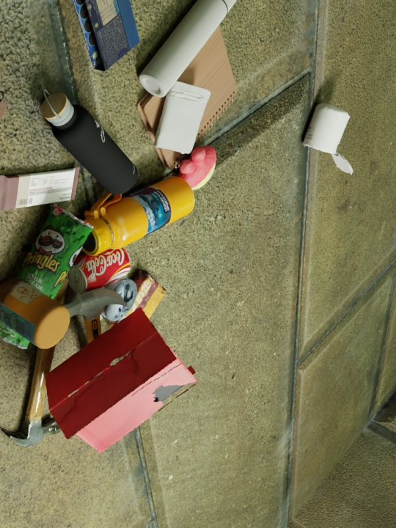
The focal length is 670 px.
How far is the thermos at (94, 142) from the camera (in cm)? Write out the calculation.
Edge pixels: (44, 91), (134, 186)
Physical size across the view ≈ 19.6 cm
Size in the image = √((134 − 44)² + (186 − 91)²) = 131 px
Depth = focal length × physical size ÷ size in the image = 670 × 19.6 ÷ 131 = 100.2 cm
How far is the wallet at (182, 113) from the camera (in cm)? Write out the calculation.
Edge pixels: (191, 85), (170, 150)
Physical size across the view ≈ 11.6 cm
Size in the image = √((191 − 170)² + (150 − 85)²) = 68 px
Depth = focal length × physical size ÷ size in the image = 670 × 11.6 ÷ 68 = 114.3 cm
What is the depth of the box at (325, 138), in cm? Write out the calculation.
Edge pixels: (341, 108), (341, 171)
Physical size across the view ≈ 14.3 cm
Size in the image = 171 − 108 = 63 px
Depth = focal length × physical size ÷ size in the image = 670 × 14.3 ÷ 63 = 152.1 cm
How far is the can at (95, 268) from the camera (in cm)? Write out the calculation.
Edge pixels: (67, 277), (130, 259)
Physical size across the view ≈ 11.0 cm
Size in the image = √((130 − 67)² + (277 − 259)²) = 66 px
Depth = focal length × physical size ÷ size in the image = 670 × 11.0 ÷ 66 = 111.7 cm
